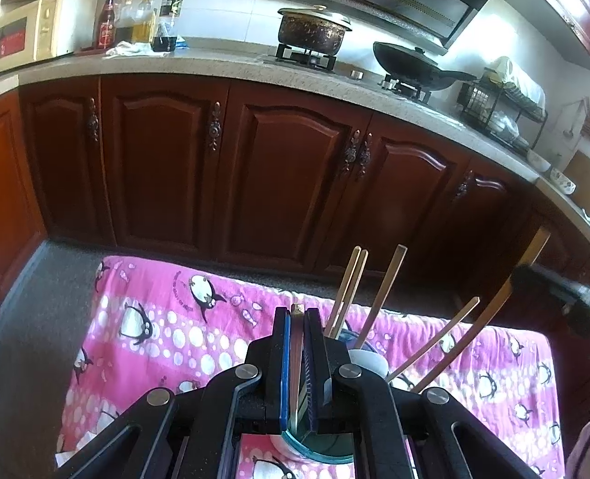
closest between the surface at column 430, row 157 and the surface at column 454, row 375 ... surface at column 454, row 375
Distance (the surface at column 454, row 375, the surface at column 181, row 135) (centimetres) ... 87.1
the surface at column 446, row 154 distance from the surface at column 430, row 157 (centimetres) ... 6.2
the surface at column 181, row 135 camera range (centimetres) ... 73.9
